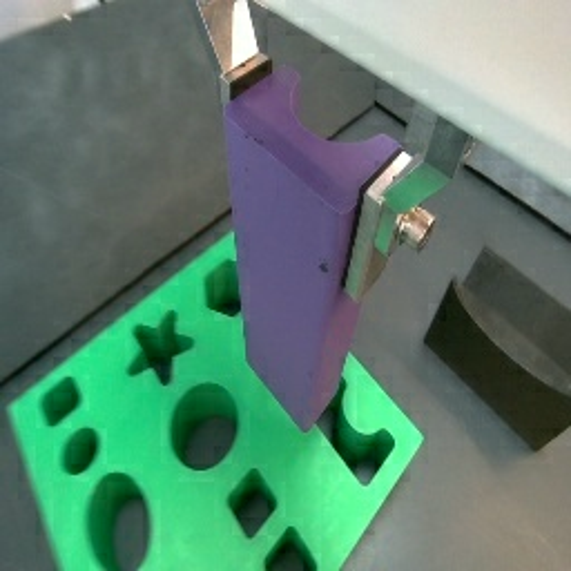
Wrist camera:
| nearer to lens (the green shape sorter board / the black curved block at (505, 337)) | green shape sorter board |
